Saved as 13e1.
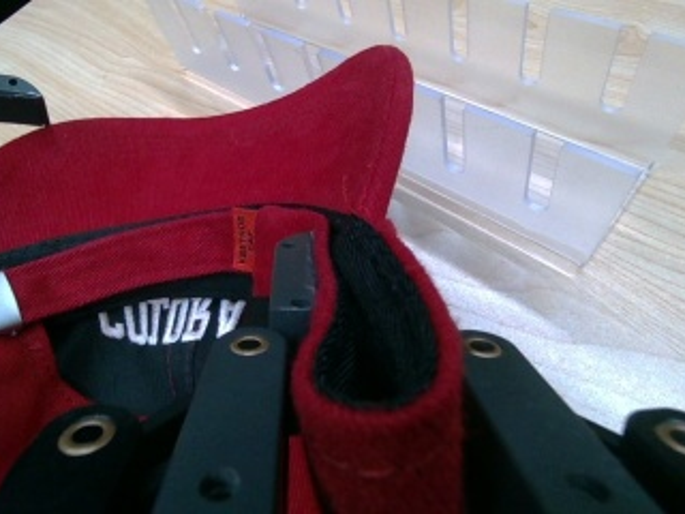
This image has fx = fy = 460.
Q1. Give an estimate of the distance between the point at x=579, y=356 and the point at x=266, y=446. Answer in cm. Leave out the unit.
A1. 18.1

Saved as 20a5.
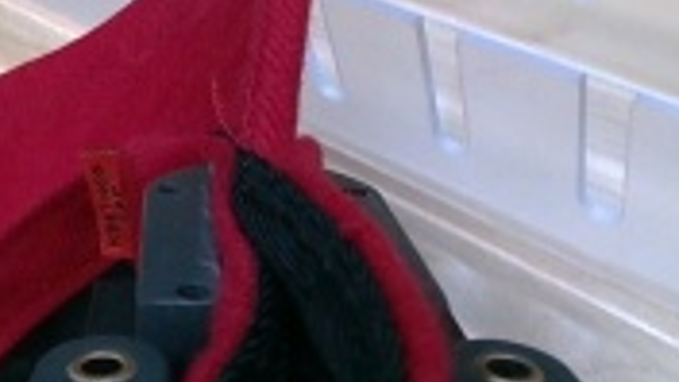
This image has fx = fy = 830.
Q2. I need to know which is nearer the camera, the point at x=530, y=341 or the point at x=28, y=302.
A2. point at x=28, y=302

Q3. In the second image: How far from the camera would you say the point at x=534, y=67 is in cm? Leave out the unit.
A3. 18.4

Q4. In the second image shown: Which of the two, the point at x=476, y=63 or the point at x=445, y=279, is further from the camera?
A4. point at x=445, y=279

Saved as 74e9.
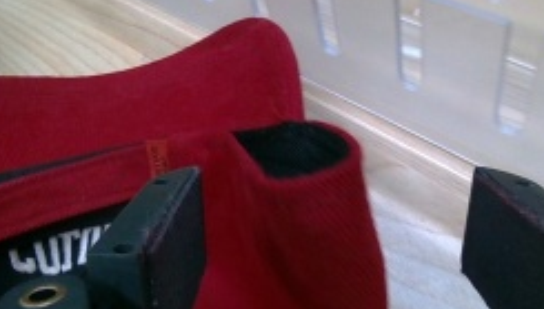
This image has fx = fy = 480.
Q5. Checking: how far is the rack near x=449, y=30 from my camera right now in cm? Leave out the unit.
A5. 15.1

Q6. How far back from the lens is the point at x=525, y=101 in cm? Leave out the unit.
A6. 14.7

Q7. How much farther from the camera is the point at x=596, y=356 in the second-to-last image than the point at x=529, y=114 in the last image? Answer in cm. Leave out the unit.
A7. 6.5

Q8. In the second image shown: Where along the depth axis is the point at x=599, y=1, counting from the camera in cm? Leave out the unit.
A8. 25.1

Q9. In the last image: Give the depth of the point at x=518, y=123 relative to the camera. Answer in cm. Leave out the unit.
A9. 15.5

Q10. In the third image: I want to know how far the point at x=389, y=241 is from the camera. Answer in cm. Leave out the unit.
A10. 17.2

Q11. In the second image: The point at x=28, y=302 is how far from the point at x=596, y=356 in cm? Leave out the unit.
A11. 13.7

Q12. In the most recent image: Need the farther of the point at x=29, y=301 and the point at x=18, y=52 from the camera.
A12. point at x=18, y=52

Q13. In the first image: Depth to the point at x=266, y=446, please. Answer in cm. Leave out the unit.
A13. 5.3

